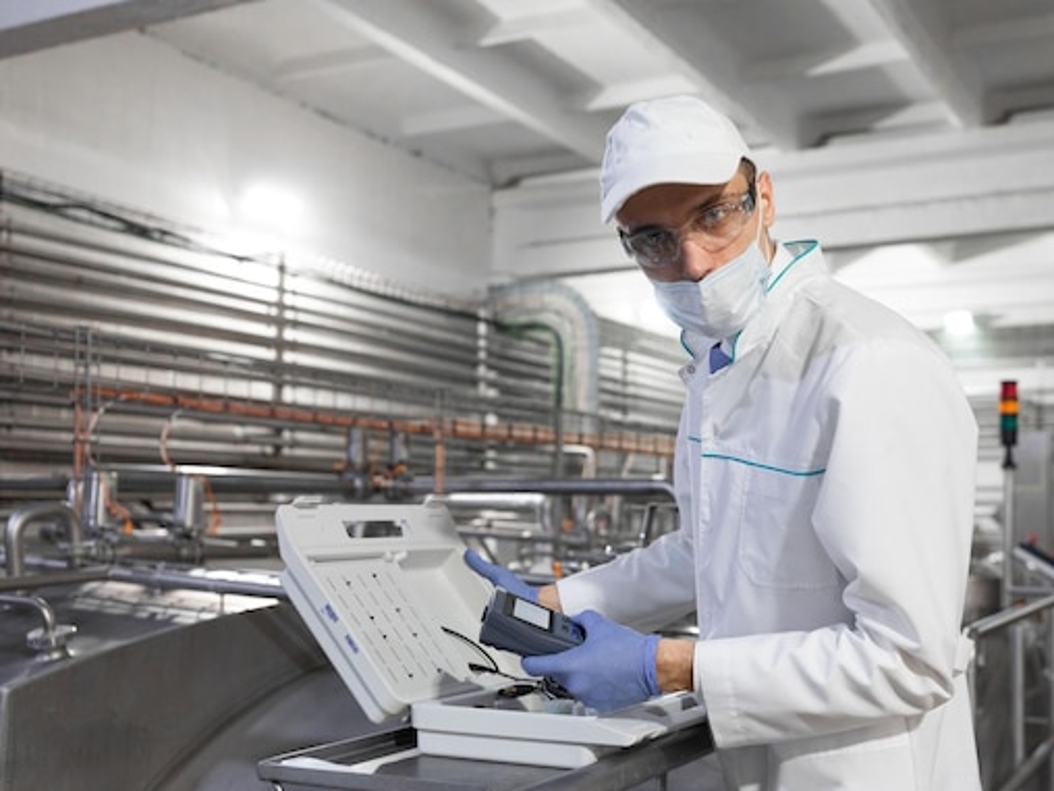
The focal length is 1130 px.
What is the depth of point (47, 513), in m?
1.957
